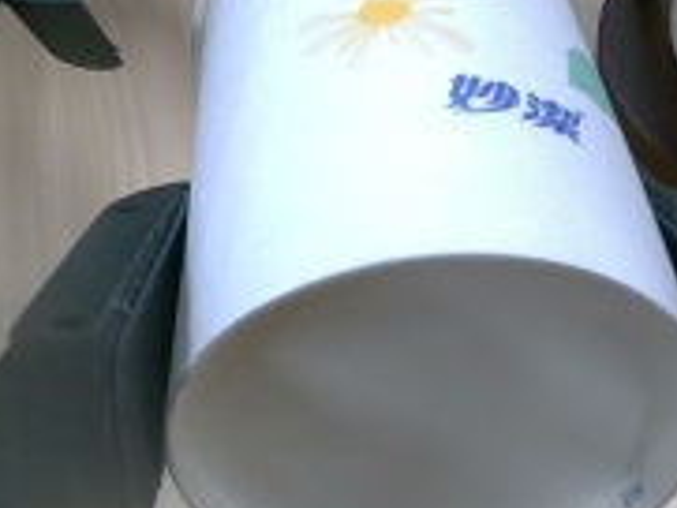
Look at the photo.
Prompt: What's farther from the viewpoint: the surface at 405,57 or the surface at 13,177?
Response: Looks like the surface at 13,177.

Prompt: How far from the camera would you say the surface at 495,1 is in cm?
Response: About 8.0 centimetres from the camera.

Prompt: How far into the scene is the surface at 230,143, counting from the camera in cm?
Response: Roughly 7.6 centimetres.

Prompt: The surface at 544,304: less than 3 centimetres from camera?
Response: No.

